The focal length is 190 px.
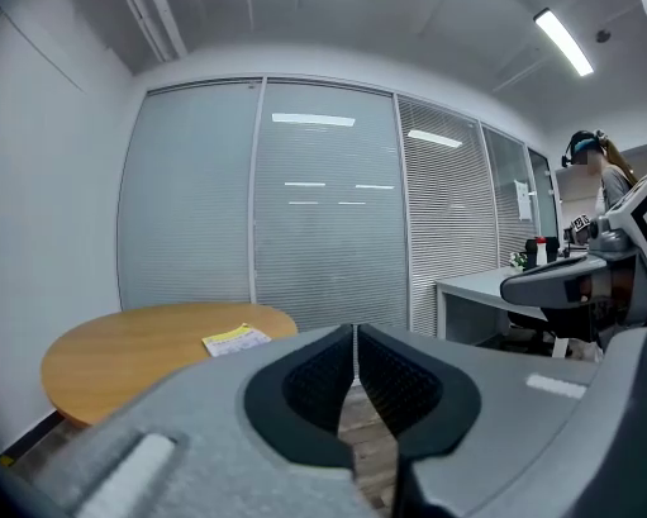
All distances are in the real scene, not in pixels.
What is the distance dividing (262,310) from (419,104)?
2.139m

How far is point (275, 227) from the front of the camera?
4.024 ft

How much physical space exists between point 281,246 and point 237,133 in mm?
872

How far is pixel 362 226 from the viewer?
1.296 metres

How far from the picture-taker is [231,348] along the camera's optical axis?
57.5cm

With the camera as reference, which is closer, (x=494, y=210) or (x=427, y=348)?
(x=427, y=348)

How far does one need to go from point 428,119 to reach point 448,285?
1.528 metres

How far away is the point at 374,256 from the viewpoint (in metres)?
1.317

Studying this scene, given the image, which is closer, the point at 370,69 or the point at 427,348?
the point at 427,348

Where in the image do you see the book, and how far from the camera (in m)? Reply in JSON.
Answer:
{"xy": [237, 342], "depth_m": 0.617}

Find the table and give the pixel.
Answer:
(127, 355)

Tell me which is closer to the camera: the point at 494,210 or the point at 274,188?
the point at 274,188

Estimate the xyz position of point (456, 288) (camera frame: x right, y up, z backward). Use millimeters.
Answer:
(911, -229, -1136)

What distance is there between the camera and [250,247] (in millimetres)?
1203

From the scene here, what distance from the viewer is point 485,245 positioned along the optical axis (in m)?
1.454

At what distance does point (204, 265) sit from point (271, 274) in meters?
0.446

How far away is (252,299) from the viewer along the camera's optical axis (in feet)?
3.999

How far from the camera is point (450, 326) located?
1.390m

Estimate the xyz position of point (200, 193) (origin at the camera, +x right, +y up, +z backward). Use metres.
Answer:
(-0.835, 0.413, -1.151)
